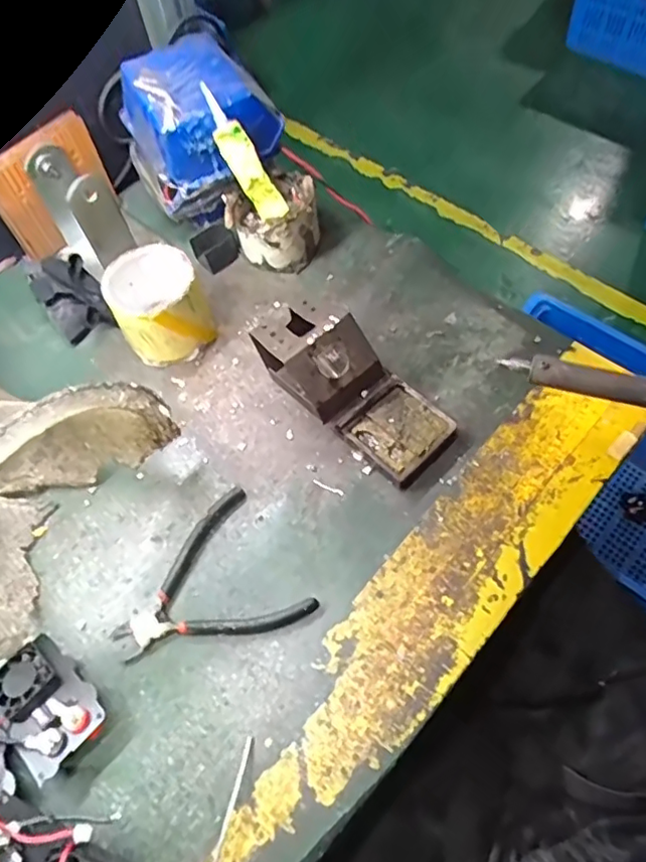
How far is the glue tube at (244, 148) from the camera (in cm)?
55.8
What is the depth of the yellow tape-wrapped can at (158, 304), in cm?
53.9
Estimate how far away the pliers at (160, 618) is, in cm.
44.6
